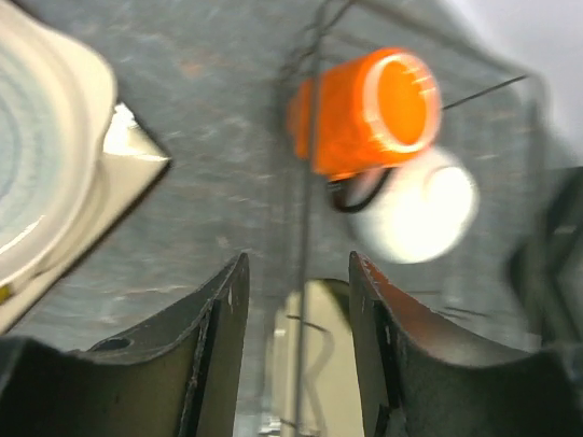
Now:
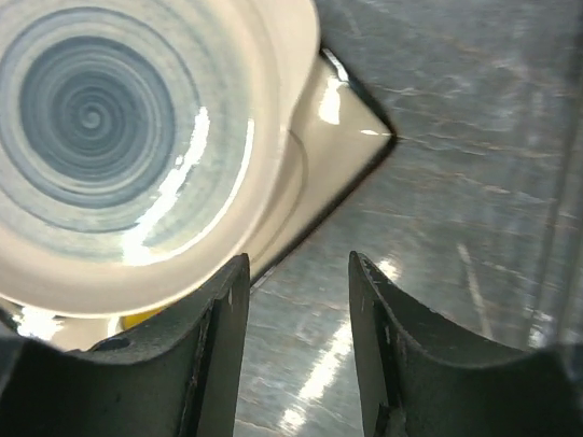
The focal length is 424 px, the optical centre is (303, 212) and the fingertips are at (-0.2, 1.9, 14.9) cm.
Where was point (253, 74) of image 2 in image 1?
[64, 114]
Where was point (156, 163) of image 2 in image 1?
out of view
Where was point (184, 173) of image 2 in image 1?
[1, 187]
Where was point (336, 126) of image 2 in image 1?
[128, 154]
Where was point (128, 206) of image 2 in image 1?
out of view
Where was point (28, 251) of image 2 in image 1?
out of view
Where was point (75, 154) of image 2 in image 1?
out of view
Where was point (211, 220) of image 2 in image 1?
[28, 224]
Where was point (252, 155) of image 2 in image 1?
[65, 172]
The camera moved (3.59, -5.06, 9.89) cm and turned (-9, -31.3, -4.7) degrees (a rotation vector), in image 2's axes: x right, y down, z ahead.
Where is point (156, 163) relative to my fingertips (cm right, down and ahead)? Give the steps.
Same point in image 1: out of view, so can't triangulate
Depth ≈ 20.8 cm
Right of the camera = (x - centre x) · depth / focal length = (156 - 303) · 20.8 / 424 = -7.2 cm
Down from the camera = (y - centre y) · depth / focal length = (163 - 212) · 20.8 / 424 = -2.4 cm
Offset = (right, down, depth) - fingertips = (-7.2, -2.4, 20.8) - (-0.2, 1.9, 14.9) = (-7.0, -4.3, 5.9) cm
Between the fingers? no
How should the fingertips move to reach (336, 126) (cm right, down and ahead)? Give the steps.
Same point in image 1: (128, 154)
Lens distortion: small
Without the rotation = (128, 154) rotated by (9, 31.3, 4.7) degrees = (376, 84)
Shift in y = 84 - 126 = -42 px
Pixels from centre = 84 - 212 = -128 px
Depth = (focal length · move down - pixels from centre · move ahead) / shift = (424 · (-5.06) - (-128) · 9.89) / (-42) = (-2145.44 - (-1265.92)) / (-42) = -879.52 / (-42) = 20.9 cm
Right of the camera = (x - centre x) · depth / focal length = (336 - 303) · 20.9 / 424 = 1.6 cm
Down from the camera = (y - centre y) · depth / focal length = (126 - 212) · 20.9 / 424 = -4.2 cm
Offset = (right, down, depth) - fingertips = (1.6, -4.2, 20.9) - (-0.2, 1.9, 14.9) = (1.8, -6.1, 6.0) cm
Between the fingers? no
